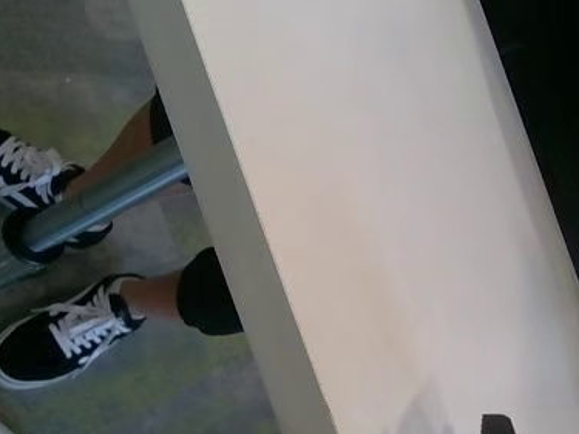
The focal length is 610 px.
Tell me the distance from the viewpoint to the spot at (28, 389). Give it in millimetres.
=> 906
closer to camera: the spot at (306, 209) or the spot at (417, 59)?
=> spot at (306, 209)
Is it the spot at (133, 322) or the spot at (355, 178) that's farther from the camera?
=> spot at (133, 322)
Next: the spot at (138, 128) or the spot at (190, 218), which is closer to the camera?
=> spot at (138, 128)
Please determine how far apart the spot at (28, 389) and the spot at (133, 322) are. Give it in millimetres.
=> 174
Taking depth into account, what's the distance between the spot at (190, 218) and the spot at (306, 209) (millimetres)?
=> 1132
